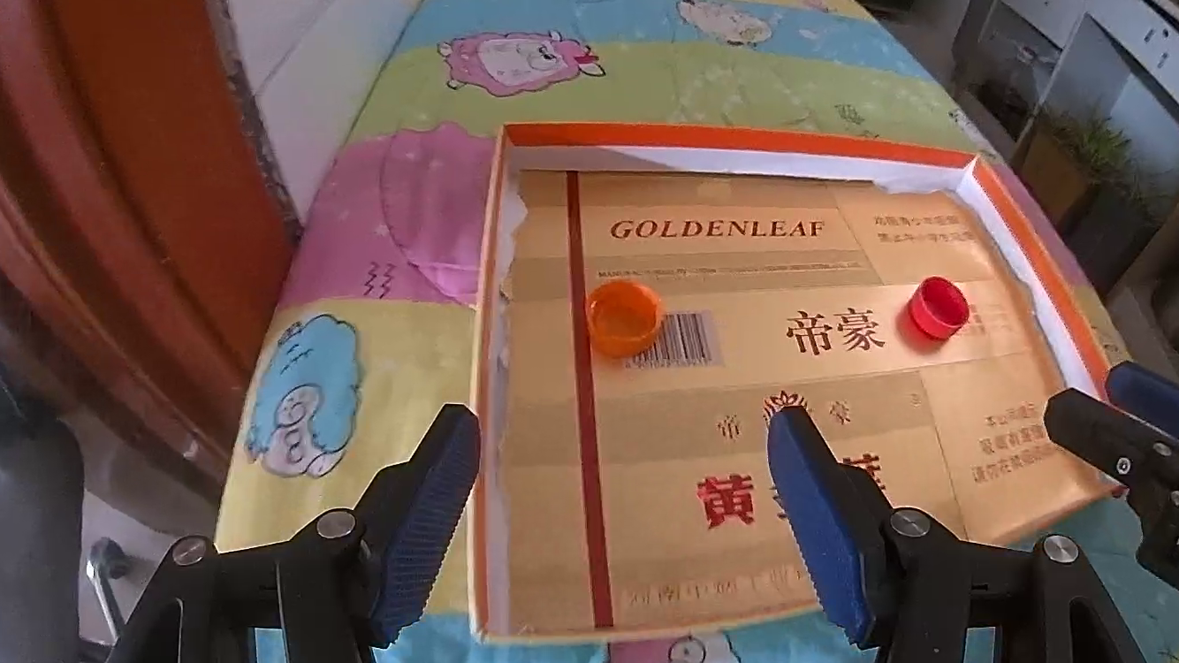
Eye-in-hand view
quick one: in the image, would the orange translucent cap seen at x=626, y=309 go down or up to get to the shallow orange-rimmed box seen at x=572, y=561?
down
Is the orange translucent cap seen at x=626, y=309 too wide to grasp if the fingers open to 17 mm?
yes
